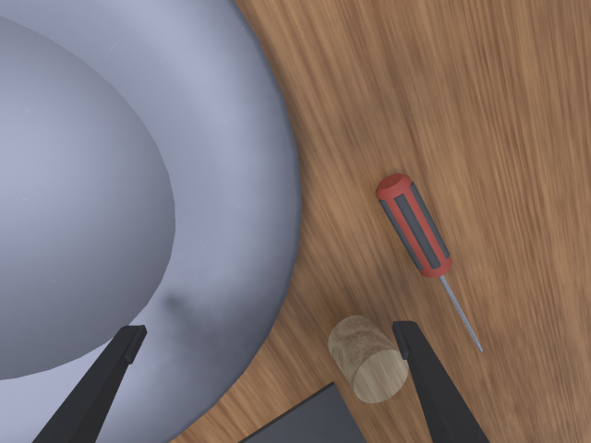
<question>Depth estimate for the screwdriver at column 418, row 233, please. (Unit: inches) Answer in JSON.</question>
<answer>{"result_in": 6.8}</answer>
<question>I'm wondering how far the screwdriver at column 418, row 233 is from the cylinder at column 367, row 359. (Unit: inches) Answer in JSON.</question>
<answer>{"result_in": 2.8}</answer>
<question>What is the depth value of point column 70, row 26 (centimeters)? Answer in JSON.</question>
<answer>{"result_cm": 11.9}</answer>
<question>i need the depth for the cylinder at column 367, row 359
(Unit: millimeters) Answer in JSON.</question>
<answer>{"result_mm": 167}</answer>
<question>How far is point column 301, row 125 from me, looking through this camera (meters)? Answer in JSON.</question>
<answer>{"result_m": 0.161}</answer>
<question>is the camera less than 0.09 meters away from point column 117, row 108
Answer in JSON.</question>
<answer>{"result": false}</answer>
